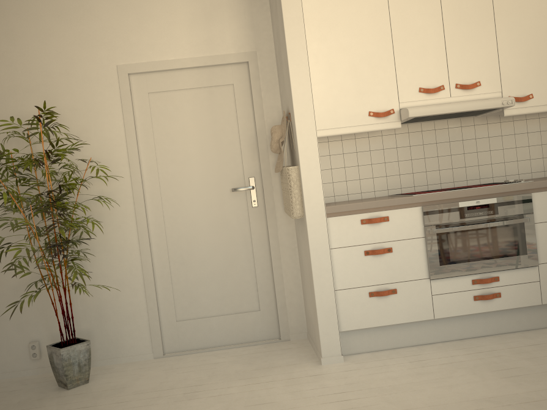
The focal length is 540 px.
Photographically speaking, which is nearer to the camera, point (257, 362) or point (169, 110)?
point (257, 362)

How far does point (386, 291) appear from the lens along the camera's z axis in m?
3.27

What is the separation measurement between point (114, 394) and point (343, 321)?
141cm

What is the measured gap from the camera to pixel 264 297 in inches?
150

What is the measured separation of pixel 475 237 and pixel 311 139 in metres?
1.17

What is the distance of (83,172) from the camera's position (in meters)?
3.68

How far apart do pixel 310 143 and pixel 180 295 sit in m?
1.45

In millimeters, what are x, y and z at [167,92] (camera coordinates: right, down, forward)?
(-735, -779, 3752)

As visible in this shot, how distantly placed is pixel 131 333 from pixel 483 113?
2.85m

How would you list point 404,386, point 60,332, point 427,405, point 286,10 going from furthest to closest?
point 60,332 → point 286,10 → point 404,386 → point 427,405

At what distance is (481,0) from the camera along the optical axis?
139 inches

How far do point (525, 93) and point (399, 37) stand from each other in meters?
0.90

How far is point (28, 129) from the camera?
328cm

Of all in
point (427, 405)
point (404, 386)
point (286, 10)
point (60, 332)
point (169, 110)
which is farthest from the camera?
point (169, 110)

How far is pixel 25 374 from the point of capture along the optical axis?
3.67m

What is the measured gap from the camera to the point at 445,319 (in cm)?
338

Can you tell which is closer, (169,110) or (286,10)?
(286,10)

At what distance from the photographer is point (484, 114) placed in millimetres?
3749

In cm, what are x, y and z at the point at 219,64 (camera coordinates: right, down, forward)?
(-37, -97, 374)

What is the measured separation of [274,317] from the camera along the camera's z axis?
12.6ft

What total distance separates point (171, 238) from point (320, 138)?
126cm

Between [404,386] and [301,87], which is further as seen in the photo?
[301,87]

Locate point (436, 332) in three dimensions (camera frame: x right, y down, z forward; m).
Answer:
(1.01, 0.79, 3.37)
